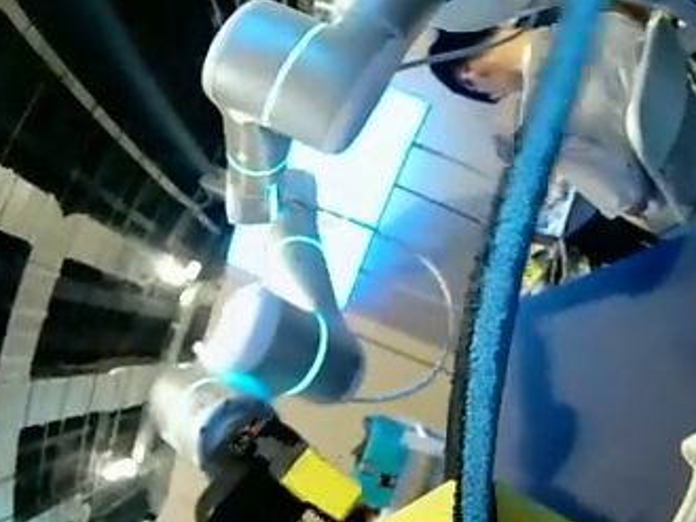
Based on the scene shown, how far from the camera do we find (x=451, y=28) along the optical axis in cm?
58.7

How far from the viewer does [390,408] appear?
2.338 m

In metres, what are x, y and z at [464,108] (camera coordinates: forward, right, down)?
(1.986, 0.512, -0.730)

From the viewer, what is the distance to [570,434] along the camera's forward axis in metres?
0.481

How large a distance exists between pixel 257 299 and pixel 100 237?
5.182 meters

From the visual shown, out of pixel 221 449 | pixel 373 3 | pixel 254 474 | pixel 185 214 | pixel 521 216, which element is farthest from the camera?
pixel 185 214

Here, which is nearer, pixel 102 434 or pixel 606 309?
pixel 606 309

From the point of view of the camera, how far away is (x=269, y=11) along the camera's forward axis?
398 millimetres

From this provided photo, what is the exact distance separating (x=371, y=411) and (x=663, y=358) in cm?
214.4

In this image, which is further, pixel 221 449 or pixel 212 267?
pixel 212 267

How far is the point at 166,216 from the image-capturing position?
230.10 inches

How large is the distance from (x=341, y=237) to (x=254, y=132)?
157.9 centimetres

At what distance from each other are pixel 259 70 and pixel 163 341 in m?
6.994

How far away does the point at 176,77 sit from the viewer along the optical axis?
500.1 cm

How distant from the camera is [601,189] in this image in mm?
867

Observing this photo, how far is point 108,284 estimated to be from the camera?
5.109 m

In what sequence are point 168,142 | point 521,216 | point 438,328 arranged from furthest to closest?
1. point 168,142
2. point 438,328
3. point 521,216

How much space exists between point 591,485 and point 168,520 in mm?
2826

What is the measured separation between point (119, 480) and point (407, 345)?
621.5 cm

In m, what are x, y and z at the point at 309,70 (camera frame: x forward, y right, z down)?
(0.396, -0.045, -0.177)

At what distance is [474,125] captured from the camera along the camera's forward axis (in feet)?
6.504

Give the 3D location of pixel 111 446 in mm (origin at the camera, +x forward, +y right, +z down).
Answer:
(5699, -3788, 2546)
